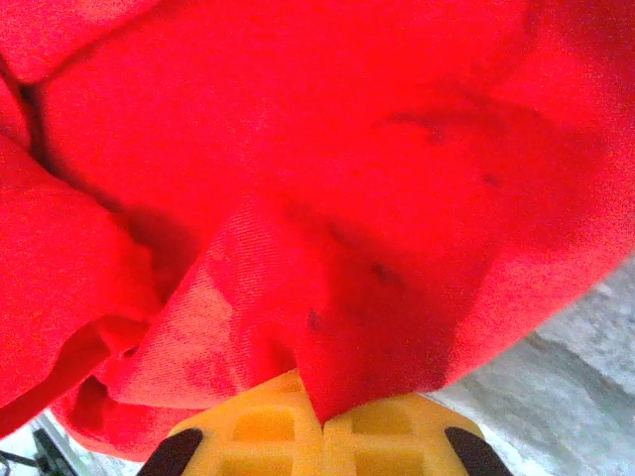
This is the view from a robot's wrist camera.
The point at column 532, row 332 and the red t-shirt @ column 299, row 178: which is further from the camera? The red t-shirt @ column 299, row 178 is the more distant one.
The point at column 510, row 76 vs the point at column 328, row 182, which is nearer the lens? That would be the point at column 510, row 76.
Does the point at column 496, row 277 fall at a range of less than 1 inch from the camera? nope
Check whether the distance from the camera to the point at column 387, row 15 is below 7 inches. yep
